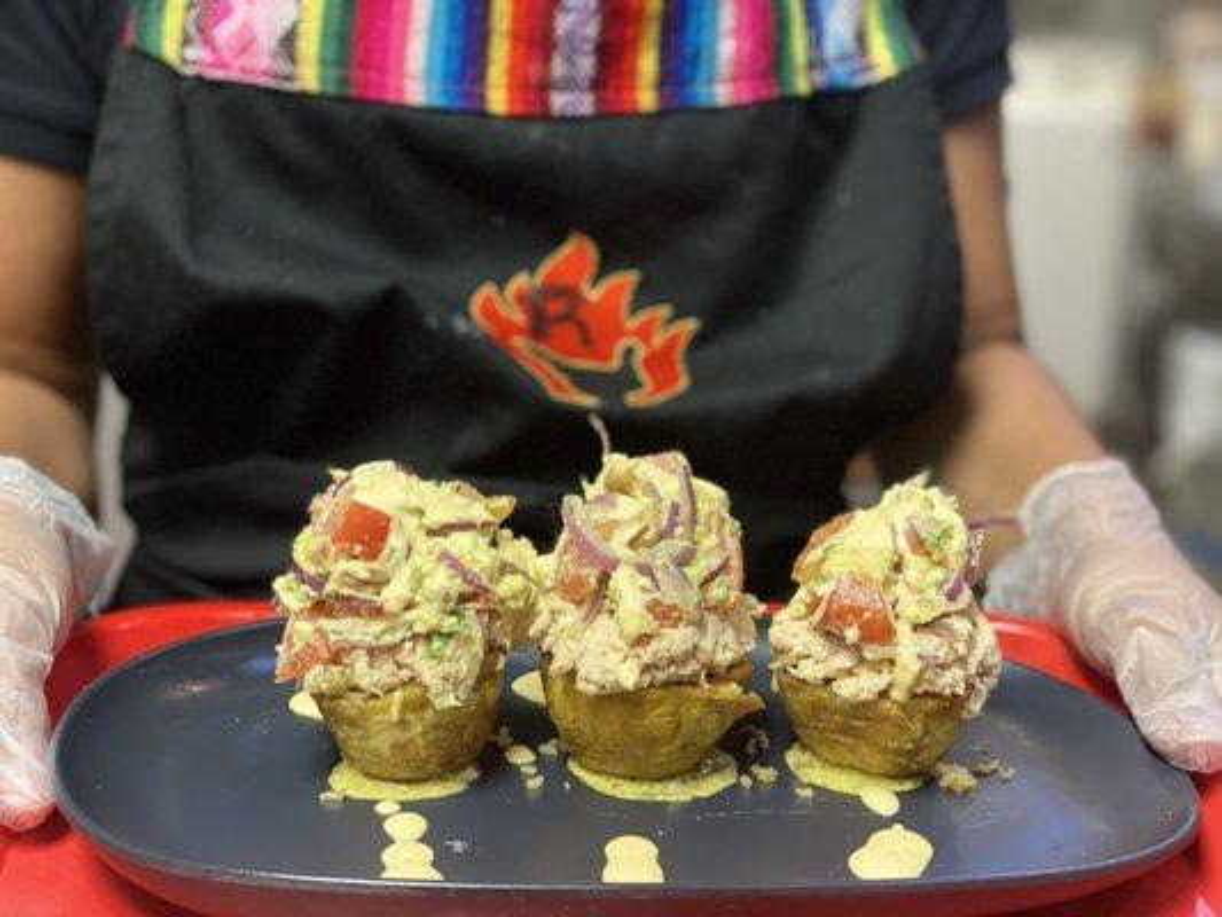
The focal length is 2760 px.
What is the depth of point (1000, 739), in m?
0.797
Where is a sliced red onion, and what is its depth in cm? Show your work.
Location: (684, 487)
Edges: (668, 452), (693, 533)
Apparent size = √((693 − 668)² + (533 − 452)²) = 85 px
Actual size ≈ 2.3 cm
Depth = focal length × actual size / apparent size = 2760 × 2.3 / 85 = 74.7 cm
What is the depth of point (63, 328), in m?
0.965
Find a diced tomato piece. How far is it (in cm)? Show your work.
Location: (858, 610)
Edges: (828, 594), (893, 629)
Apparent size = √((893 − 828)² + (629 − 594)²) = 74 px
Actual size ≈ 2.0 cm
Depth = focal length × actual size / apparent size = 2760 × 2.0 / 74 = 74.6 cm
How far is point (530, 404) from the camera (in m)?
0.912
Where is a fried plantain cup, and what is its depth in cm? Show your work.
Location: (647, 723)
Edges: (555, 727), (762, 709)
Apparent size = √((762 − 555)² + (727 − 709)²) = 208 px
Actual size ≈ 5.7 cm
Depth = focal length × actual size / apparent size = 2760 × 5.7 / 208 = 75.6 cm
